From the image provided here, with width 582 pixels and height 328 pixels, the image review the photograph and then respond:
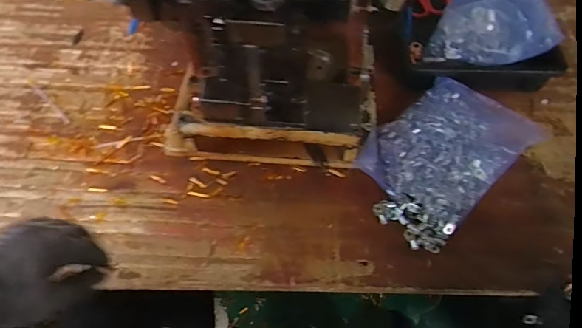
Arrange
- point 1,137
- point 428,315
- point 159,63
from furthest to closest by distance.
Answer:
point 428,315 → point 159,63 → point 1,137

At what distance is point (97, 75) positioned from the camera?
2.277ft

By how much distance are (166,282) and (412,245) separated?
31.1 cm

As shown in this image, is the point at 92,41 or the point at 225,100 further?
the point at 92,41

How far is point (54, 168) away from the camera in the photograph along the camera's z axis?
59.8 cm

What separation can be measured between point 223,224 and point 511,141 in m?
0.410

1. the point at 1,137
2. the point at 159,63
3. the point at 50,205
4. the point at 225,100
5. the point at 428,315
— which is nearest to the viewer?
the point at 225,100

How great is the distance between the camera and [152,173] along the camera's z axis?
0.594 meters

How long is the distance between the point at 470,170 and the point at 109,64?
0.594m

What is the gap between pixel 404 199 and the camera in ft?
1.825

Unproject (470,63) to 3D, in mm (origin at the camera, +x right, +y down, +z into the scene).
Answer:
(274, -154, 635)

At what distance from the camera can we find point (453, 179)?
0.552 metres

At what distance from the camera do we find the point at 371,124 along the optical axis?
2.046ft

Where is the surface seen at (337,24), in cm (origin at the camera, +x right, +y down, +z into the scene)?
(8.0, -23.8, 71.3)

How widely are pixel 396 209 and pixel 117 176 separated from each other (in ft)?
1.285

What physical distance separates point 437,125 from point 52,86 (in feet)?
2.002

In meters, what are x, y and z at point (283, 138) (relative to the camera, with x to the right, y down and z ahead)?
(-0.010, -0.034, 0.554)

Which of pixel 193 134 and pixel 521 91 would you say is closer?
pixel 193 134

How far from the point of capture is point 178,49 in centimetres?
71.8

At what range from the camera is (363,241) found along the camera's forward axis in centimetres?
53.7

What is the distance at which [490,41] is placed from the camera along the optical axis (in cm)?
64.2

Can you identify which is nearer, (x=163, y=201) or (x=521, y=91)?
(x=163, y=201)

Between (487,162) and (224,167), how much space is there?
36.3cm
